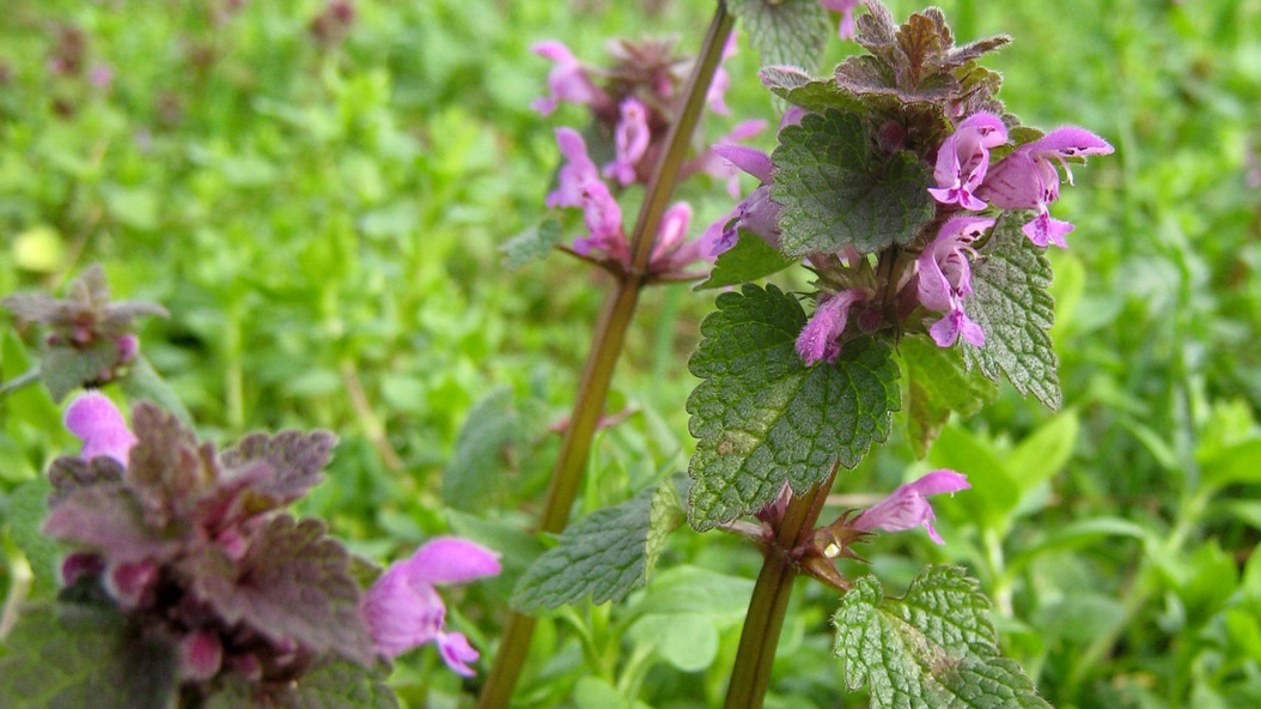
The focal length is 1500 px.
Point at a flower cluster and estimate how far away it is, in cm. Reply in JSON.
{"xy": [232, 553], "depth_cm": 12.0}
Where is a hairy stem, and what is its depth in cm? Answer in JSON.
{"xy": [548, 522], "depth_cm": 19.4}
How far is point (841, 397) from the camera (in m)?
0.138
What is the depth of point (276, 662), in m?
0.122
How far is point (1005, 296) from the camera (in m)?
0.139
